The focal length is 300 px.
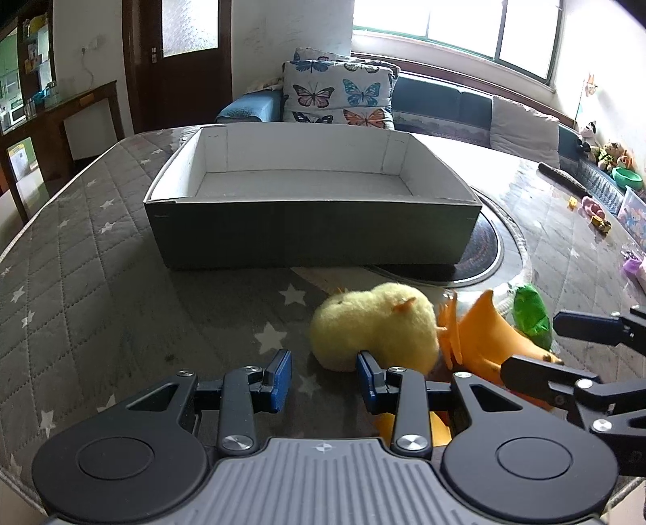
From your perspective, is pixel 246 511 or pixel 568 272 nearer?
pixel 246 511

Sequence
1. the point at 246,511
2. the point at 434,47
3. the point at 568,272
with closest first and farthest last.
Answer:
the point at 246,511 < the point at 568,272 < the point at 434,47

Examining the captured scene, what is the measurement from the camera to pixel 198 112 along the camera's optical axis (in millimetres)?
1884

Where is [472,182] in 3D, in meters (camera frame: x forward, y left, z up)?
(0.420, -0.236, 0.162)

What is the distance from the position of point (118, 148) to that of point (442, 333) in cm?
69.7

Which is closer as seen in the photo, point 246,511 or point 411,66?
point 246,511

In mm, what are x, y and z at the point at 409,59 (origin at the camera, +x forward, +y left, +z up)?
(1868, -684, 1818)

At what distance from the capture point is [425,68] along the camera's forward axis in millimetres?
1662

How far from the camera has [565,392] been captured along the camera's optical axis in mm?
94

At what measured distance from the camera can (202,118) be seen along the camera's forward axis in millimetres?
1918

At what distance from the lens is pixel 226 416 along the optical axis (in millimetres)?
70

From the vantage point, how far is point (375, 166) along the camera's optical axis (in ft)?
1.25

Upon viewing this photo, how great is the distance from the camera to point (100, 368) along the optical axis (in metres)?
0.17

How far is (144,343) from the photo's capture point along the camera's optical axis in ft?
0.62

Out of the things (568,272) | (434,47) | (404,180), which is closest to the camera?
(568,272)

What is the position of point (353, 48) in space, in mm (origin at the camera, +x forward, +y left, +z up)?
(1844, -220, 1878)

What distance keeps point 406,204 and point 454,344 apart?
4.29 inches

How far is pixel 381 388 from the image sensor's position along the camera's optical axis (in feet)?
0.33

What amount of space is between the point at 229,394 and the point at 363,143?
35.7 cm

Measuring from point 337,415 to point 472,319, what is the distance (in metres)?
0.10

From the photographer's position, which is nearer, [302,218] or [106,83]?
[302,218]

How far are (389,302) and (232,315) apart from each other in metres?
0.12

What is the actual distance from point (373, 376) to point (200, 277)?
0.18 metres
